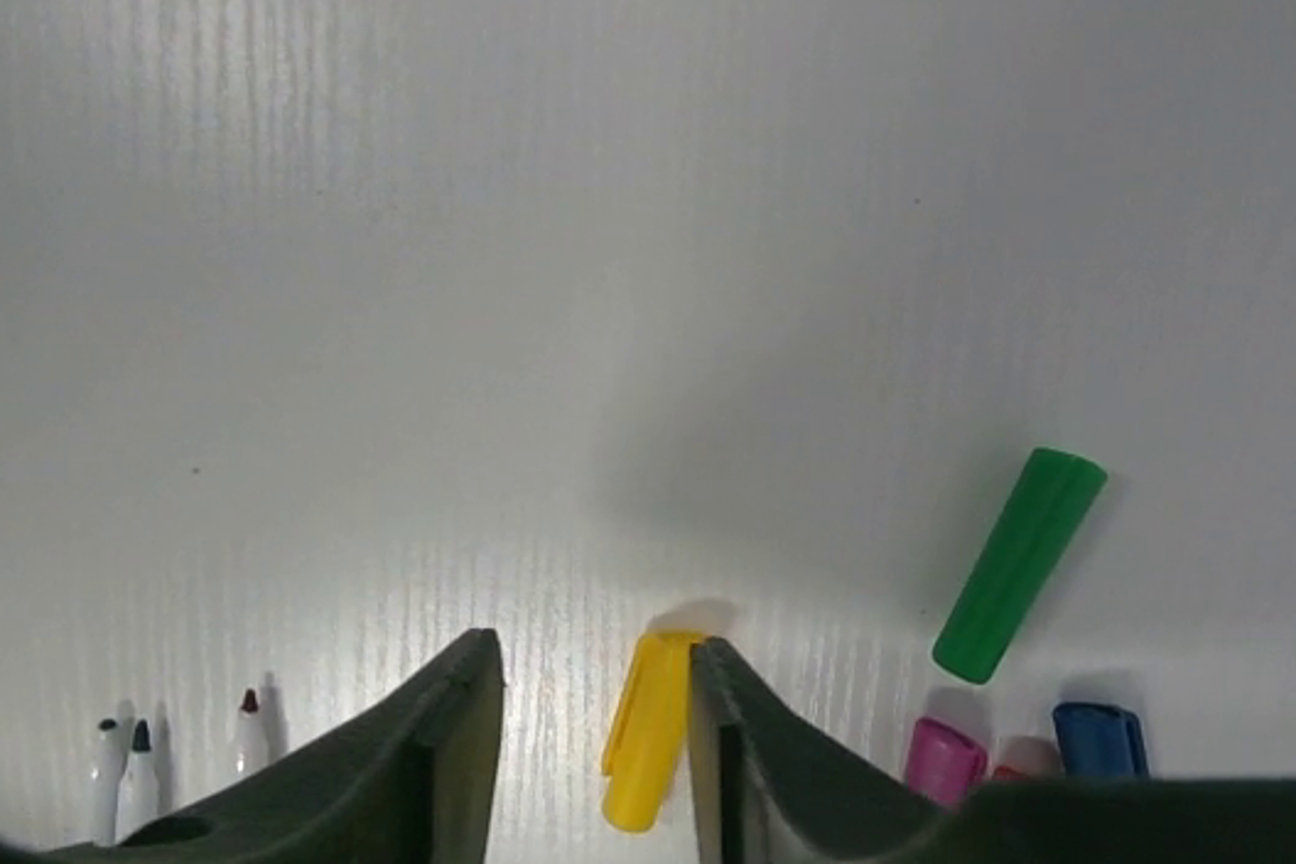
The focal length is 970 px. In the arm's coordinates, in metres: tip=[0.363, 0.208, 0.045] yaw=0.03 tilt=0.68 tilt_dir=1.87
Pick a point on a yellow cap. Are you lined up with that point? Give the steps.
Yellow cap: pixel (644, 747)
Where the gripper would land, going straight down: (653, 581)
Error right in the picture ~ -0.001 m
Error up in the picture ~ -0.032 m
Picture right, in the arm's axes = (cos(yaw), sin(yaw)) = (cos(0.03), sin(0.03)) = (1.000, 0.030)
Picture up, in the arm's axes = (-sin(yaw), cos(yaw)) = (-0.030, 1.000)
Move = error right * picture right + error up * picture up = -0.001 * (1.000, 0.030) + (-0.032) * (-0.030, 1.000) = (0.000, -0.032) m
Goal = tip + move = (0.363, 0.208) + (0.000, -0.032) = (0.363, 0.176) m
Length of the move = sqrt(0.000**2 + (-0.032)**2) = 0.032 m
Lined up (within 0.02 m)? 0.032 >= 0.02, so no
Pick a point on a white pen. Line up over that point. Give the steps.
White pen: pixel (141, 786)
Where the gripper would land, going straight down: (653, 581)
Error right in the picture ~ -0.113 m
Error up in the picture ~ -0.052 m
Picture right, in the arm's axes = (cos(yaw), sin(yaw)) = (cos(0.03), sin(0.03)) = (1.000, 0.030)
Picture up, in the arm's axes = (-sin(yaw), cos(yaw)) = (-0.030, 1.000)
Move = error right * picture right + error up * picture up = -0.113 * (1.000, 0.030) + (-0.052) * (-0.030, 1.000) = (-0.111, -0.055) m
Goal = tip + move = (0.363, 0.208) + (-0.111, -0.055) = (0.252, 0.153) m
Length of the move = sqrt((-0.111)**2 + (-0.055)**2) = 0.124 m
Lined up to begin with (within 0.02 m)? 0.124 >= 0.02, so no
